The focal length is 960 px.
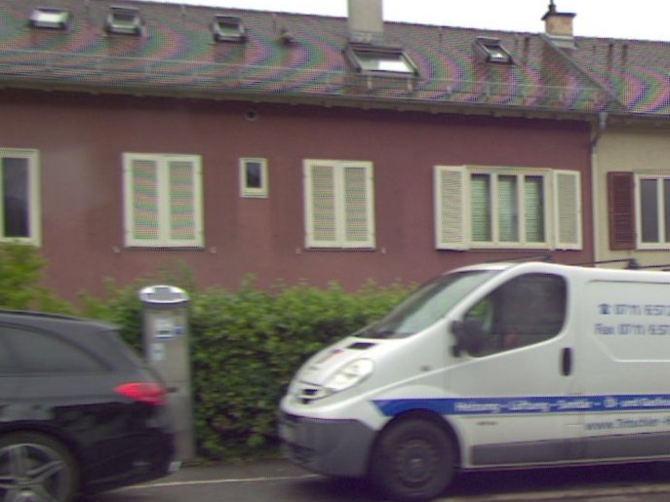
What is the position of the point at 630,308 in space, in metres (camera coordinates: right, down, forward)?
(2.57, 0.46, 8.09)

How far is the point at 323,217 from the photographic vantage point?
17.1m

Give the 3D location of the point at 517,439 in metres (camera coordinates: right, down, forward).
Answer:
(1.48, 1.47, 7.67)

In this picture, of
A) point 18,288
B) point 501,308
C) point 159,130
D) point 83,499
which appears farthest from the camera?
point 159,130

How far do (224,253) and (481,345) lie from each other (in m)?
9.61

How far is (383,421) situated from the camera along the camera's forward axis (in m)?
7.59

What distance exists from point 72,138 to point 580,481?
11178 mm

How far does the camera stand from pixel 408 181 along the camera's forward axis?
17403 millimetres

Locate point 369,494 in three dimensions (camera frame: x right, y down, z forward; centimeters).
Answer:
(27, 186, 761)

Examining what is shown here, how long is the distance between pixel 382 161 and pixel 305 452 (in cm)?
1028

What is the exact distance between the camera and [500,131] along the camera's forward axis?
1776 centimetres

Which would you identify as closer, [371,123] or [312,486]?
[312,486]

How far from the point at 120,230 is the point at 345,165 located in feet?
12.5

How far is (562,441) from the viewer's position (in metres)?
7.85

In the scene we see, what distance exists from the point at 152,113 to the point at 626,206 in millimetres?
8561

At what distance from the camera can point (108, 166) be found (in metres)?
16.7

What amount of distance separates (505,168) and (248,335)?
8.59 m

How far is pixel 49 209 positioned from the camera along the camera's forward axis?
16502 mm

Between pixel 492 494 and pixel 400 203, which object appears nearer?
pixel 492 494

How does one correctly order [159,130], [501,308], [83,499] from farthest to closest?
[159,130] → [501,308] → [83,499]

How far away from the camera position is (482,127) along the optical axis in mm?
17722

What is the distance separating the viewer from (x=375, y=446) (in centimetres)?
748

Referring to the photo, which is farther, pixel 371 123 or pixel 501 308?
pixel 371 123
